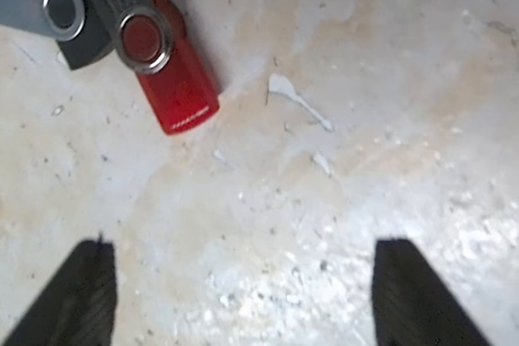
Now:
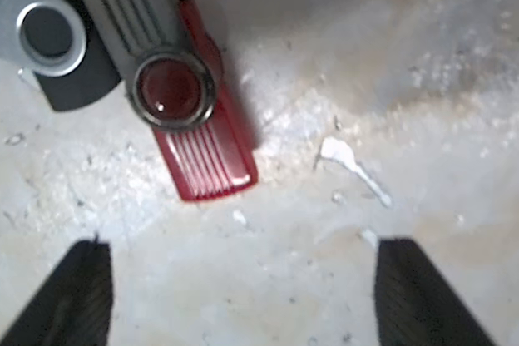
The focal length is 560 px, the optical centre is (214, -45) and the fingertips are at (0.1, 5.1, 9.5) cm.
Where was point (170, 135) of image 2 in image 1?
[150, 80]
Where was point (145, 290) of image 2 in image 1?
[158, 234]
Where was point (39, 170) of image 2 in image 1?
[75, 134]
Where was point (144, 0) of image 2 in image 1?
out of view
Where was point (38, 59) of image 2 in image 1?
[57, 31]
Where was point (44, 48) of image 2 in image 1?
[60, 22]
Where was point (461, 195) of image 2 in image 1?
[384, 111]
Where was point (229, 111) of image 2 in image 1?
[193, 62]
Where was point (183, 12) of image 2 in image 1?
out of view
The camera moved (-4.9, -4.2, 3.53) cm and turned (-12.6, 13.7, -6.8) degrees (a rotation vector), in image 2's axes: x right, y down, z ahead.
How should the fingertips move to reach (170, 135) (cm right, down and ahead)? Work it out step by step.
In image 1: (150, 80)
Lens distortion: small
With the camera's turn undone = (150, 80) rotated by (12.6, -13.7, 6.8) degrees = (3, -59)
Disparity in y = -59 - 135 = -194 px
Pixels from centre = -59 - (-45) = -14 px
Depth = (focal length * move down - pixels from centre * move ahead) / disparity = (560 * (-4.2) - (-14) * 3.53) / (-194) = (-2352 - (-49.42)) / (-194) = -2302.58 / (-194) = 11.9 cm
Right of the camera: about -0.9 cm
Down from the camera: about 3.6 cm
Offset = (right, down, depth) - fingertips = (-0.9, 3.6, 11.9) - (0.1, 5.1, 9.5) = (-1.0, -1.5, 2.4) cm
Between the fingers? no
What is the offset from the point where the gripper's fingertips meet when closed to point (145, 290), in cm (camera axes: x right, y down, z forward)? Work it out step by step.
In image 1: (158, 234)
Lens distortion: small
With the camera's turn undone = (158, 234) rotated by (12.6, -13.7, 6.8) degrees = (1, 89)
Disparity in y = 89 - 290 = -201 px
Pixels from centre = 89 - (-45) = 134 px
Depth = (focal length * move down - pixels from centre * move ahead) / disparity = (560 * (-4.2) - 134 * 3.53) / (-201) = (-2352 - 473.02) / (-201) = -2825.02 / (-201) = 14.1 cm
Right of the camera: about -1.8 cm
Down from the camera: about 7.9 cm
Offset = (right, down, depth) - fingertips = (-1.8, 7.9, 14.1) - (0.1, 5.1, 9.5) = (-1.9, 2.8, 4.6) cm
Between the fingers? no
